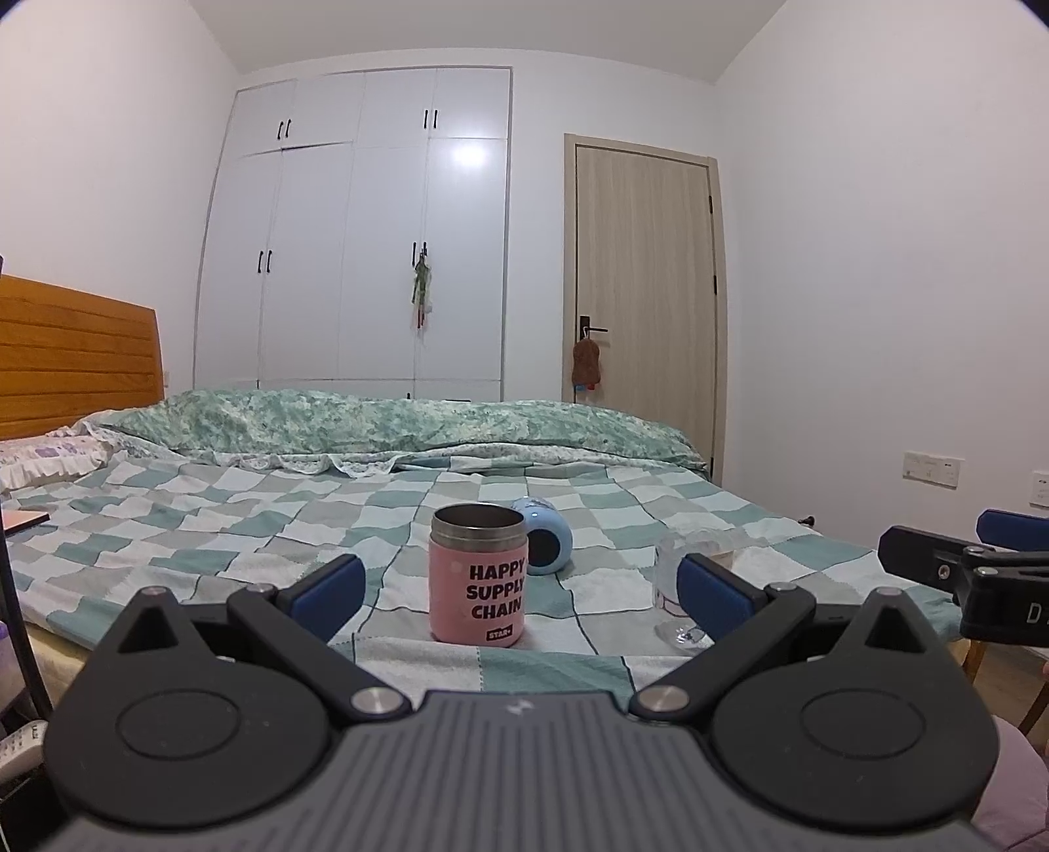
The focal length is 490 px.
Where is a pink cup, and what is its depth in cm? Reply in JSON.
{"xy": [478, 579], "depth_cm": 35.7}
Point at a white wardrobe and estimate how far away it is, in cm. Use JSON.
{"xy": [354, 229], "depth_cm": 226.7}
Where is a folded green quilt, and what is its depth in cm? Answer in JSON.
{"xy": [393, 419], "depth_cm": 128.0}
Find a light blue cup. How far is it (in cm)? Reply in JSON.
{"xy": [543, 544], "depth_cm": 54.5}
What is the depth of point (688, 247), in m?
2.433
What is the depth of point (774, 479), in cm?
211.1
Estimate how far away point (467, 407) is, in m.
1.319
